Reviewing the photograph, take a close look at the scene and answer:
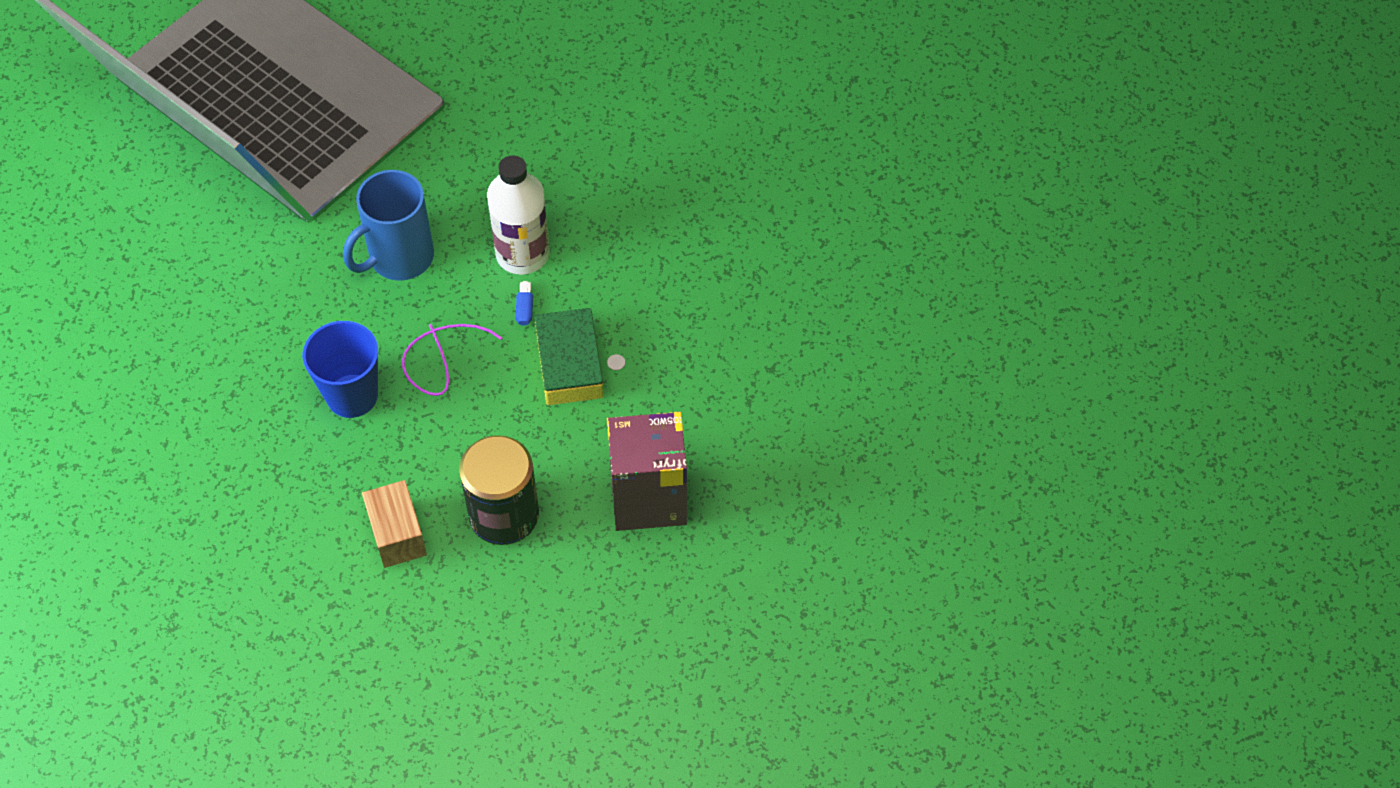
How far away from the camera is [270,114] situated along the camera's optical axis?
238.9 centimetres

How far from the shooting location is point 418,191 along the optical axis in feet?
7.321

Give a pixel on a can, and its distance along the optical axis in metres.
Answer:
[499, 489], 2.025 metres

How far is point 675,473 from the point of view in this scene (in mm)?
2028

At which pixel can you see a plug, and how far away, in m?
[524,304], 2.253 m

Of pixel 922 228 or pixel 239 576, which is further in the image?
pixel 922 228

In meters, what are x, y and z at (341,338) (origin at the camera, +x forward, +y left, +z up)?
(2.167, 0.384, 0.059)

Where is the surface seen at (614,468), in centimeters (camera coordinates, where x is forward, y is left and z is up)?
(202.1, 8.5, -7.4)

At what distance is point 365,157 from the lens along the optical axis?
92.85 inches

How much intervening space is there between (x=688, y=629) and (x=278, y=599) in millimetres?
423

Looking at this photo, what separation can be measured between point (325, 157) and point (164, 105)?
0.625 feet

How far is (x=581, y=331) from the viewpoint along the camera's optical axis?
2209 millimetres

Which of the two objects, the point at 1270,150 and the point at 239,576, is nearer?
the point at 239,576

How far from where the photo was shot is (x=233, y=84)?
2.413 meters

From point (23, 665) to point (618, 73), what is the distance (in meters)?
0.968

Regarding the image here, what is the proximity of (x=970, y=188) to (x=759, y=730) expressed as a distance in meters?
0.716

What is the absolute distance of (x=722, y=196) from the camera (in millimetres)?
2348

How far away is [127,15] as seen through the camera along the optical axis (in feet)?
8.143

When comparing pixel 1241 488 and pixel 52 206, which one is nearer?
pixel 1241 488
